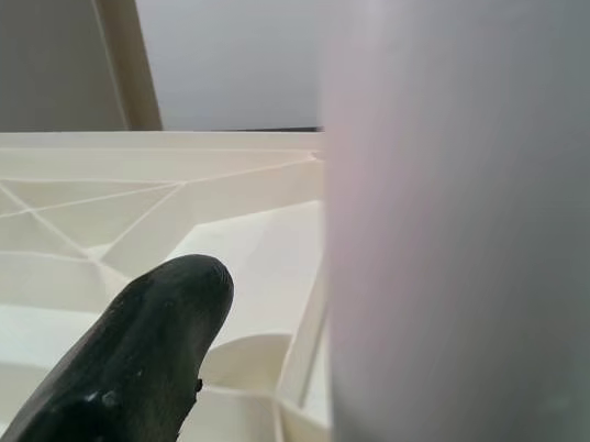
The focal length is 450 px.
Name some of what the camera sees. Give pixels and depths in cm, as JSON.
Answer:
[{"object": "leg", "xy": [491, 243], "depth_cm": 5.6}]

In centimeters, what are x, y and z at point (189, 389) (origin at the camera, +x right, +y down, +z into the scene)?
(-1.8, 2.9, 7.7)

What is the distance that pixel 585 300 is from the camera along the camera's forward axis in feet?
0.193

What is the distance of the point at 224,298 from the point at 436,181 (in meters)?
0.056

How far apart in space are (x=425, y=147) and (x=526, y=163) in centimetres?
1.2

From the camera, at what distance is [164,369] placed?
69 mm

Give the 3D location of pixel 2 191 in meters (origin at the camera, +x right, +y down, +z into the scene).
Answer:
(-0.204, -0.020, 0.322)

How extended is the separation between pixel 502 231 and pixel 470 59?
0.022m

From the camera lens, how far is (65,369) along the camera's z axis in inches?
2.44

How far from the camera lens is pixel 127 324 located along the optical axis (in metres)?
0.068

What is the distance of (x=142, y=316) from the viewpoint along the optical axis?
0.230 feet

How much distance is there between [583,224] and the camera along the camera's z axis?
56mm

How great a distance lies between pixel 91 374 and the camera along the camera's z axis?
61 mm

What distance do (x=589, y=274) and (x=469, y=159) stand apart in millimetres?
24

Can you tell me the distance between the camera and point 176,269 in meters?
0.086
